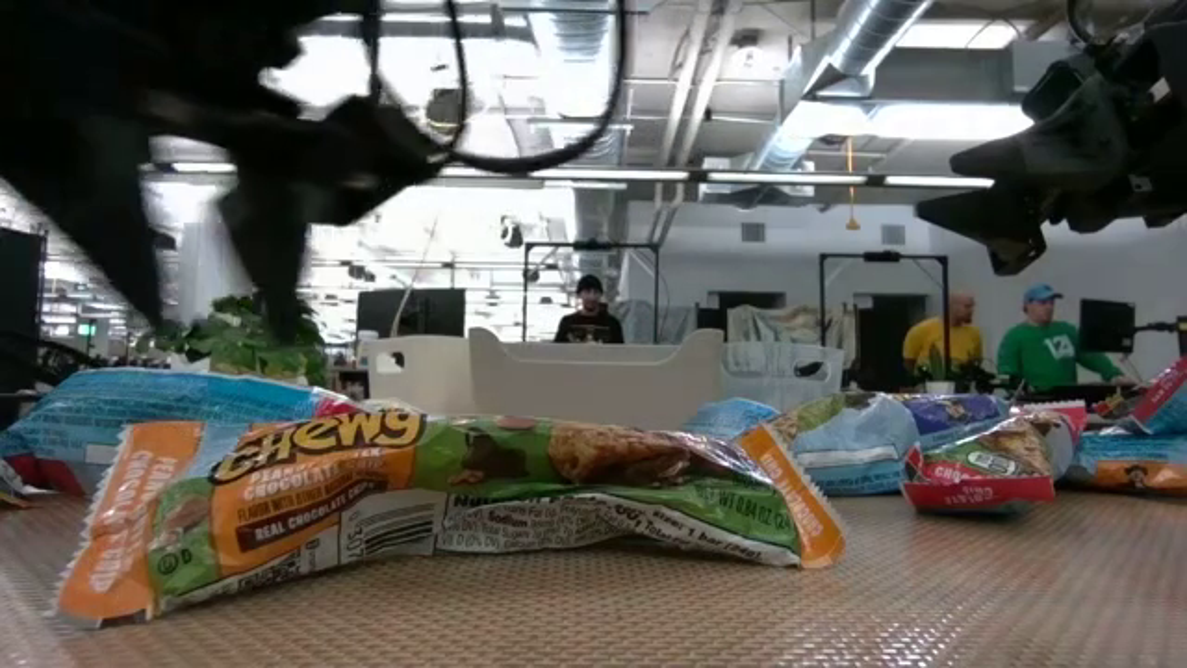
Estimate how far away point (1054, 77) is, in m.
0.392
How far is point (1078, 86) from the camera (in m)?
0.379
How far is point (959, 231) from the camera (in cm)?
40.7
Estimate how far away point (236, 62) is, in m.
0.206
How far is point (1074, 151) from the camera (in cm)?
34.2
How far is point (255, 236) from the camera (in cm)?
19.9
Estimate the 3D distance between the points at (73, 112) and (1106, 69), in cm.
49.8
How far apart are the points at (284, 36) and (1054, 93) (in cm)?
45.3
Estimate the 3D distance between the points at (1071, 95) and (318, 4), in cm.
44.0
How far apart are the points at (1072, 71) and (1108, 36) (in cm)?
2.3
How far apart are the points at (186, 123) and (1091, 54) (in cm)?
48.8
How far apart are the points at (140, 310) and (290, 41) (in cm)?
10.6
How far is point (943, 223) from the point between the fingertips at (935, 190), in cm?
3.3
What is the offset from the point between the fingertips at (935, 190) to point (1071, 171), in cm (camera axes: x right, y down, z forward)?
4.5, 0.2, -5.2
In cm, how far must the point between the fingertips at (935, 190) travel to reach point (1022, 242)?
7.6
